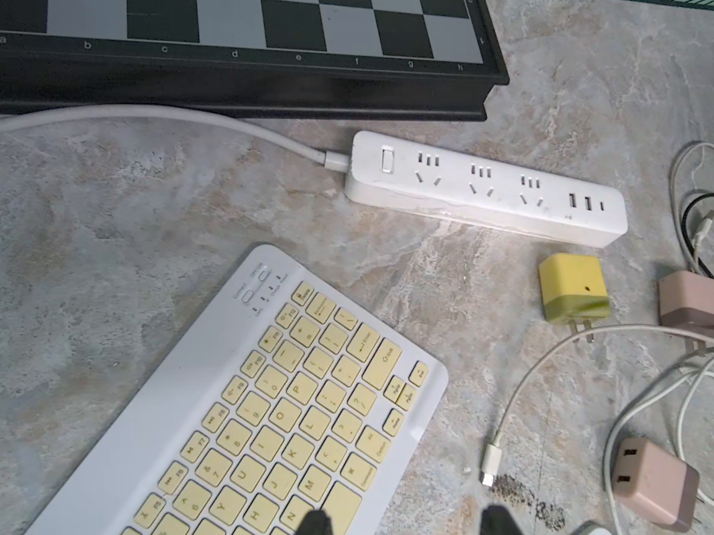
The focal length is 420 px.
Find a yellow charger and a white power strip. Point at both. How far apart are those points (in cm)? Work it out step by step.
Yellow charger: at (574, 292), depth ≈ 29.9 cm
White power strip: at (409, 177), depth ≈ 29.4 cm
Gap in the image plane ≈ 14.1 cm
Depth gap = 29.9 − 29.4 = 0.5 cm
Distance = √(gap in the image plane² + depth gap²) = √(14.1² + 0.5²) = 14.1 cm
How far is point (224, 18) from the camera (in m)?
0.272
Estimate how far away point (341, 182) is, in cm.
30.7
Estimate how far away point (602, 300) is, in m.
0.304
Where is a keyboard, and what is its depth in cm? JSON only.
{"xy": [273, 424], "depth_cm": 24.9}
